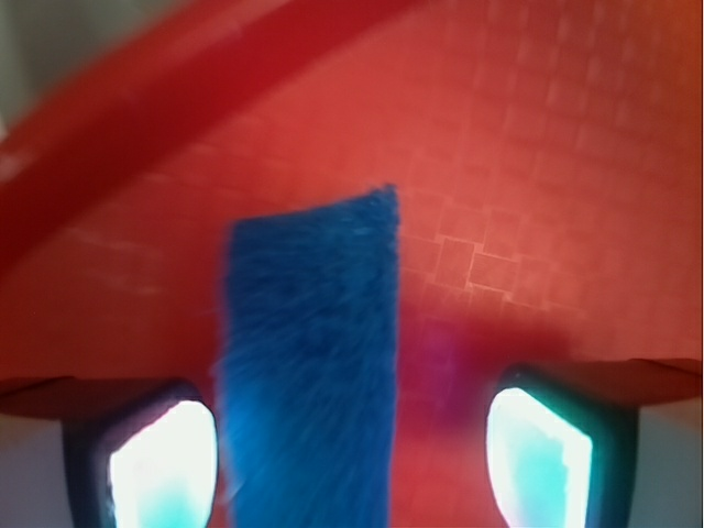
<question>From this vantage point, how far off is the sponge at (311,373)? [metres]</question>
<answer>0.092</answer>
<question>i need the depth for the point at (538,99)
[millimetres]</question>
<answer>100</answer>
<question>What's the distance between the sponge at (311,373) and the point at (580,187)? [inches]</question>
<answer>3.6</answer>
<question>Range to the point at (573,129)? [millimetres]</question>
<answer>101</answer>
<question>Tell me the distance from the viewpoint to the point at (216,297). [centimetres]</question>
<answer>9.4</answer>
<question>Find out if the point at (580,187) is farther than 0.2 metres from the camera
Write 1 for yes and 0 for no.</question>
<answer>0</answer>
